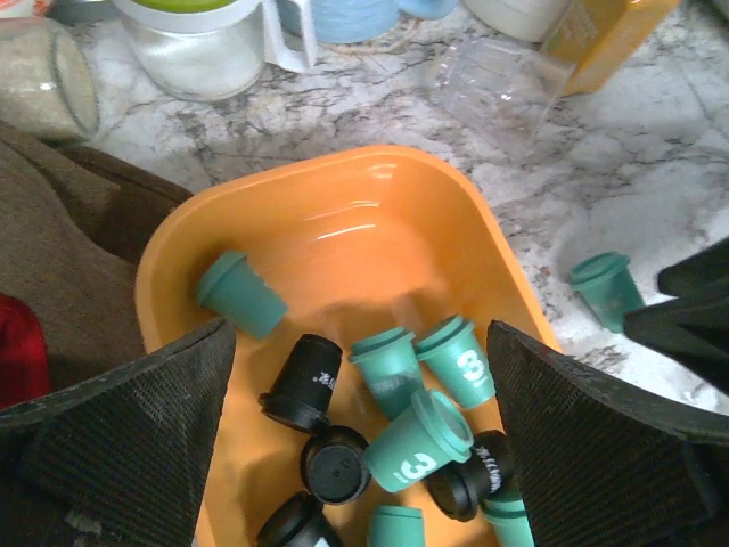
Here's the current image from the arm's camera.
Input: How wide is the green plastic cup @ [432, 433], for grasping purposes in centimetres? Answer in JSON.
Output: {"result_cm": 2.8}
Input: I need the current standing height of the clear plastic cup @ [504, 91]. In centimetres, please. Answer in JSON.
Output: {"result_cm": 2.4}
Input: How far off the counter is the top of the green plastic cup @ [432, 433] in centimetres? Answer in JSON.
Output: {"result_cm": 5.5}
